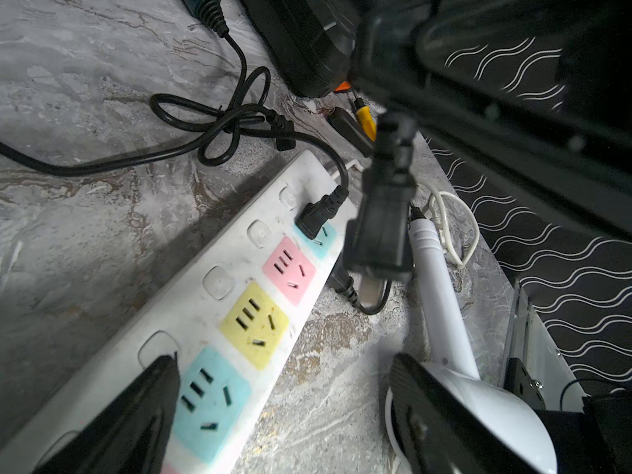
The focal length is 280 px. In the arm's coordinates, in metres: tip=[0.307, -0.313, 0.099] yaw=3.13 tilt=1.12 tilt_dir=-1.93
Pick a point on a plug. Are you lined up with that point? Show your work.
Plug: pixel (321, 210)
Going straight down, the gripper lands at: (220, 377)
Offset right in the image ≈ 0.056 m
Offset up in the image ≈ 0.099 m
Image right, in the arm's axes = (cos(yaw), sin(yaw)) = (cos(3.13), sin(3.13)) = (-1.000, 0.012)
Image up, in the arm's axes = (-sin(yaw), cos(yaw)) = (-0.012, -1.000)
Move = offset right × image right + offset up × image up = 0.056 × (-1.000, 0.012) + 0.099 × (-0.012, -1.000) = (-0.057, -0.098) m
New position = tip + move = (0.307, -0.313) + (-0.057, -0.098) = (0.250, -0.411) m
Distance to move = √((-0.057)² + (-0.098)²) = 0.113 m
Lined up (within 0.02 m)? 0.113 ≥ 0.02, so no
